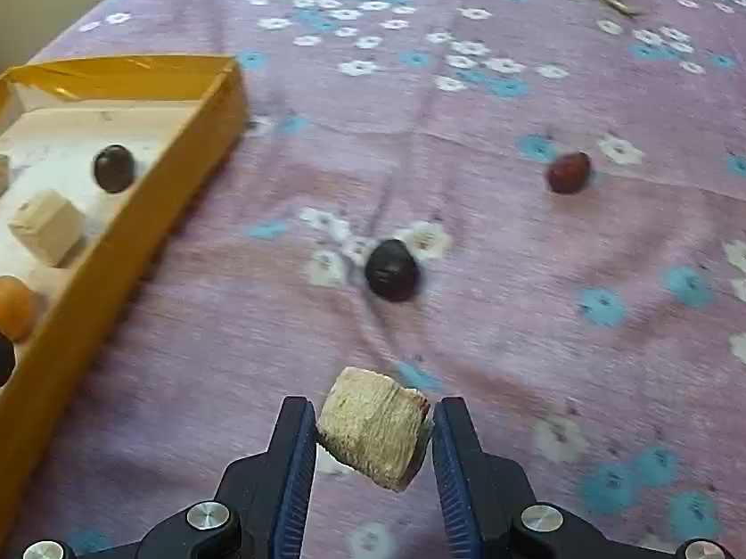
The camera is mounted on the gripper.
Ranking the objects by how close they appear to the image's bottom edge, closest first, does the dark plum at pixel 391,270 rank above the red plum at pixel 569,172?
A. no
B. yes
B
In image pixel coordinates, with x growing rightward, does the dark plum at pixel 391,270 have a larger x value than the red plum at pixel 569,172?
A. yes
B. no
B
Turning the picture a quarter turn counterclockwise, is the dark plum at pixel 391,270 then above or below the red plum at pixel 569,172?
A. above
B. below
B
